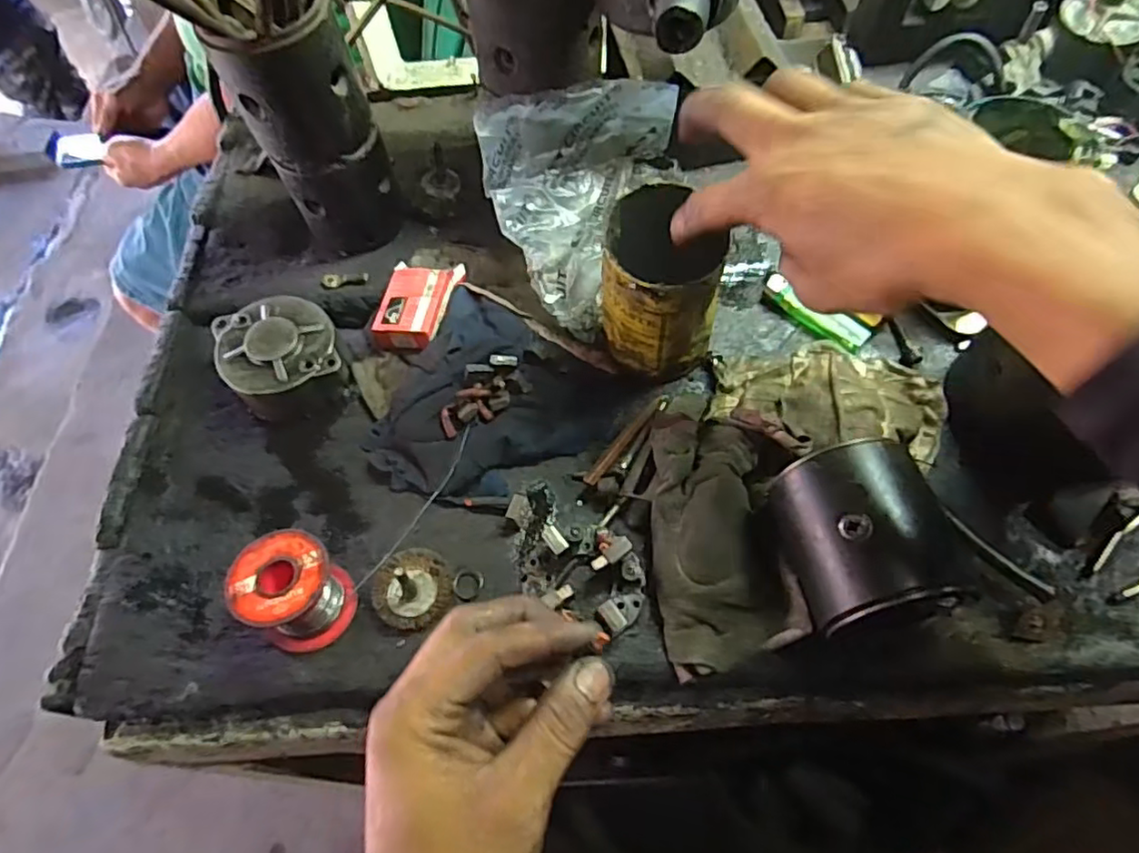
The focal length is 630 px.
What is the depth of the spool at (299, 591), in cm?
36.0
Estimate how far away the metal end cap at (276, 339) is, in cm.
42.5
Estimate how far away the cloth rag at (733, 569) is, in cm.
36.5
